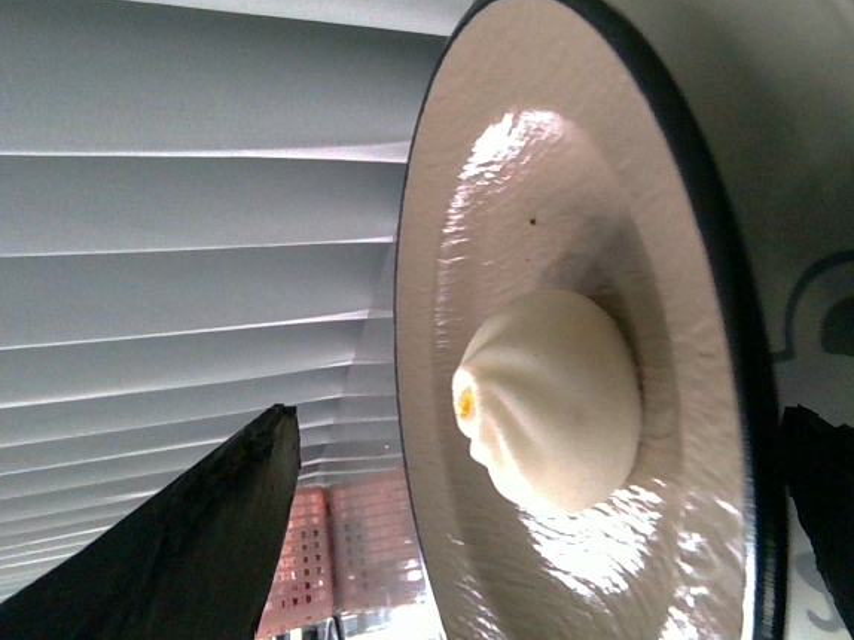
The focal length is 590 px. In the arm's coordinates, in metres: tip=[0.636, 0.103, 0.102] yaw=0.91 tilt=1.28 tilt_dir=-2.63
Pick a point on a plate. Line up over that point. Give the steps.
Plate: pixel (563, 170)
Where the gripper would land: (808, 392)
Error right in the picture ≈ -0.057 m
Error up in the picture ≈ 0.046 m
Picture right, in the arm's axes = (cos(yaw), sin(yaw)) = (cos(0.91), sin(0.91)) = (0.614, 0.790)
Picture up, in the arm's axes = (-sin(yaw), cos(yaw)) = (-0.790, 0.614)
Move = error right × picture right + error up × picture up = -0.057 × (0.614, 0.790) + 0.046 × (-0.790, 0.614) = (-0.071, -0.017) m
Goal = tip + move = (0.636, 0.103) + (-0.071, -0.017) = (0.565, 0.086) m
Distance to move = √((-0.071)² + (-0.017)²) = 0.073 m
Already lined up (within 0.02 m)? 0.073 ≥ 0.02, so no
